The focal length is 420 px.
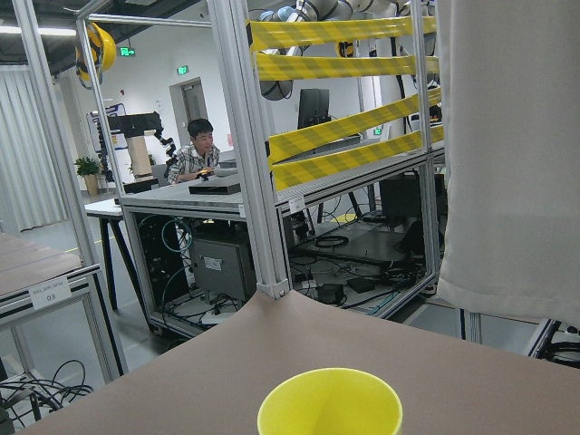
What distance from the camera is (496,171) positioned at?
35.70 inches

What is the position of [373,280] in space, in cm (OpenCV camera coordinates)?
(47.5, 34.7, 238.6)

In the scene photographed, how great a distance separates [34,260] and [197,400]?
96.7 cm

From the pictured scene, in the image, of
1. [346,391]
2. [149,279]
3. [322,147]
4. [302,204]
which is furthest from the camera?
[149,279]

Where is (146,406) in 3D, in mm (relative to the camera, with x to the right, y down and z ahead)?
(-140, 182, 408)

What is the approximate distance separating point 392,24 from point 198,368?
76.73 inches

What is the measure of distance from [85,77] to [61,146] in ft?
4.788

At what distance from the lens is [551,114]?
2.708 feet

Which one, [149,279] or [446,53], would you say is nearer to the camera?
[446,53]

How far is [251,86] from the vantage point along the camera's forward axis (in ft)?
1.705

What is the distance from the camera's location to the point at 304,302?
566 millimetres

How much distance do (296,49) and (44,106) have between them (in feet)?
3.214

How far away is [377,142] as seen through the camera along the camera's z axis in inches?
75.81

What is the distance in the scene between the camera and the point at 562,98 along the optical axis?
80.5 centimetres

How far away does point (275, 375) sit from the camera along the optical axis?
425 millimetres

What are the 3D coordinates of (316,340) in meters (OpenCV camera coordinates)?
(0.030, 0.137, 0.476)

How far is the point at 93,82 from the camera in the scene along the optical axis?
2.074 meters

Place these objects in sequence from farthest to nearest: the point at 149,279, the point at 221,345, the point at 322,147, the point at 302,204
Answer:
the point at 149,279 > the point at 322,147 > the point at 302,204 > the point at 221,345

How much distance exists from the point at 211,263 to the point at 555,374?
199.8cm

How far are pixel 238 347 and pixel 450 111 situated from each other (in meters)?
0.715

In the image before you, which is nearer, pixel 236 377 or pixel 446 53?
pixel 236 377

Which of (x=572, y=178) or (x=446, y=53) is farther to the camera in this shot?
(x=446, y=53)

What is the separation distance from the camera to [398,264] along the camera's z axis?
8.270ft
